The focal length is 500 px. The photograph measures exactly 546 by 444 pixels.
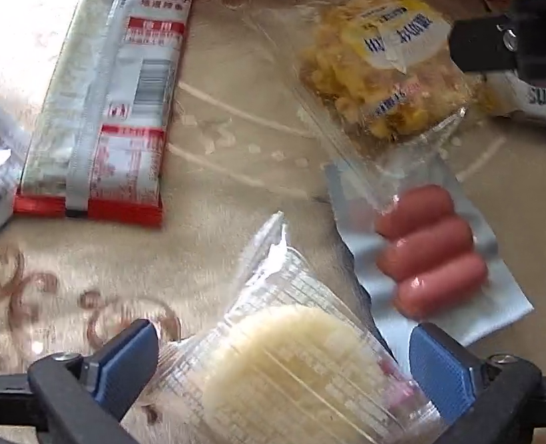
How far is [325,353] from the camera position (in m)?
0.14

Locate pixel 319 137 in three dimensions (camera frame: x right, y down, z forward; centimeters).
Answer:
(2.0, -3.7, 21.5)

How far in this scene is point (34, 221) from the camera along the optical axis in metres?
0.18

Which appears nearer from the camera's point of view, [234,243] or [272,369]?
[272,369]

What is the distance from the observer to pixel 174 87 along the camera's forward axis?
20.4 cm

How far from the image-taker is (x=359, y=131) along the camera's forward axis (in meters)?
0.20

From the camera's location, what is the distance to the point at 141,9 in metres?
0.21

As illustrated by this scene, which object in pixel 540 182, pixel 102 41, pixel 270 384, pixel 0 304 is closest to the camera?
pixel 270 384

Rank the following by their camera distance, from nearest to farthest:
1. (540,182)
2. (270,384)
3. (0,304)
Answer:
(270,384) < (0,304) < (540,182)

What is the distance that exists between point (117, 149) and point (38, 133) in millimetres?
36

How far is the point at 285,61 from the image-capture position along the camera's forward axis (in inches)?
8.87

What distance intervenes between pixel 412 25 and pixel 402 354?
0.465 feet

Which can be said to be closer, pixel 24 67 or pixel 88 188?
pixel 88 188

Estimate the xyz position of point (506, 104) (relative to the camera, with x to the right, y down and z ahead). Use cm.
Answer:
(11.7, -5.9, 22.4)

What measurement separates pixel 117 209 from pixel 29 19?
0.390 ft

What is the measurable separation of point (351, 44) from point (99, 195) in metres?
0.12

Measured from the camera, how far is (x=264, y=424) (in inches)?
5.19

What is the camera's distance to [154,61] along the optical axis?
0.672 ft

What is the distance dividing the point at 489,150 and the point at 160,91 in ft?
0.52

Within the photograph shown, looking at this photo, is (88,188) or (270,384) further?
(88,188)

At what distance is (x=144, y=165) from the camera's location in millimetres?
187

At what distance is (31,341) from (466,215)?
18.9 centimetres

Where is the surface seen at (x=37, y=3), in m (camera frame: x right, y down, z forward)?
(-0.123, -0.112, 0.218)
